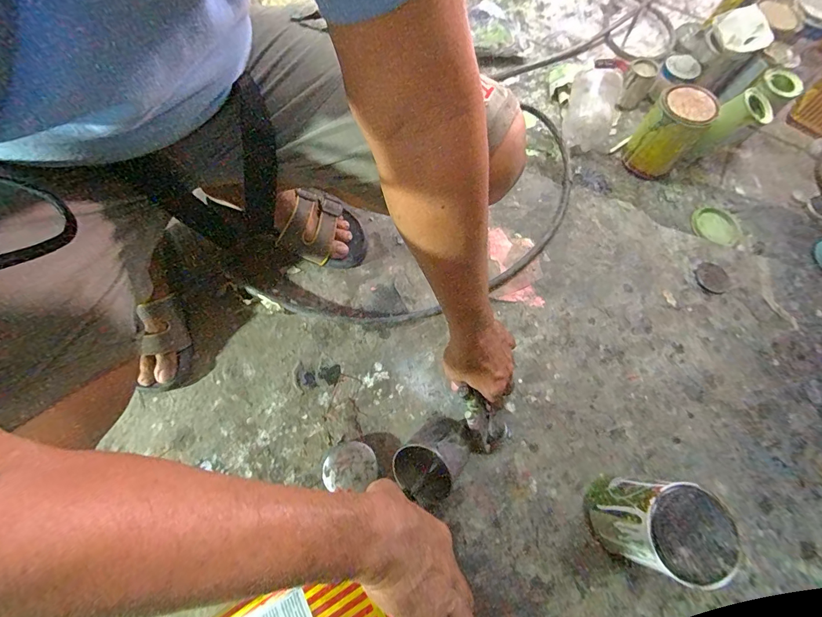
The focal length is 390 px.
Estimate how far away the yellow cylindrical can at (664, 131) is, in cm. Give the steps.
Opposite edges: (703, 87), (637, 176)
Real size ≈ 21.6 cm
Size in the image = √((703 - 637)² + (176 - 87)²) = 111 px
Distance from the camera = focal length · real size / size in the image = 390 · 21.6 / 111 = 75.9 cm
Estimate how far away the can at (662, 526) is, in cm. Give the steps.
Opposite edges: (584, 495), (740, 560)
Real size ≈ 21.1 cm
Size in the image = √((740 - 584)² + (560 - 495)²) = 169 px
Distance from the camera = focal length · real size / size in the image = 390 · 21.1 / 169 = 48.7 cm
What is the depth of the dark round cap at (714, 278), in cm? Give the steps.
Opposite edges: (694, 278), (729, 278)
Real size ≈ 6.1 cm
Size in the image = 729 - 694 = 35 px
Distance from the camera = focal length · real size / size in the image = 390 · 6.1 / 35 = 68.0 cm
